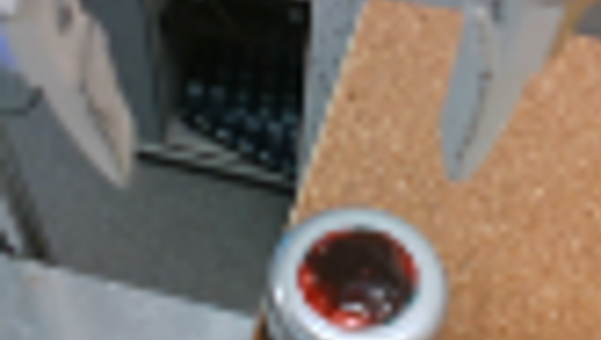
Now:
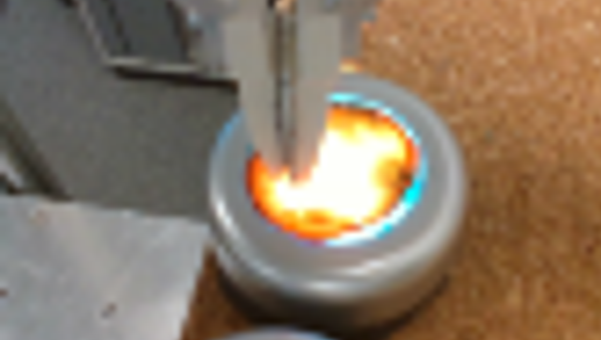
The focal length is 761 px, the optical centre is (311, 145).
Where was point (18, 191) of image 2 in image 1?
[16, 255]
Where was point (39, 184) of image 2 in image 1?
[35, 249]
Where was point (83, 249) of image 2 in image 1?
[73, 317]
